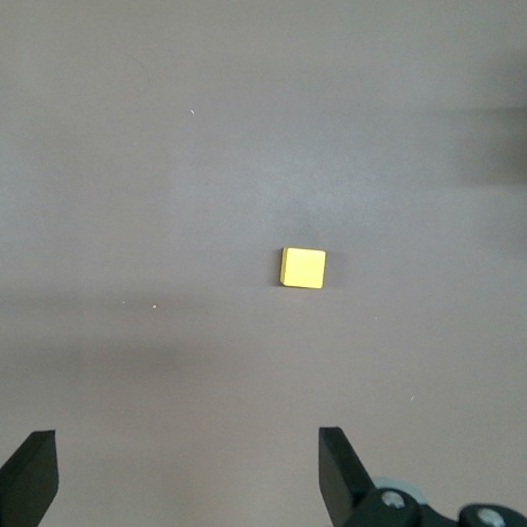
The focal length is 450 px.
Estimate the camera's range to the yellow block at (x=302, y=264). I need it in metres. 0.576 metres
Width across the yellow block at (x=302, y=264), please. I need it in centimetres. 5.4 centimetres
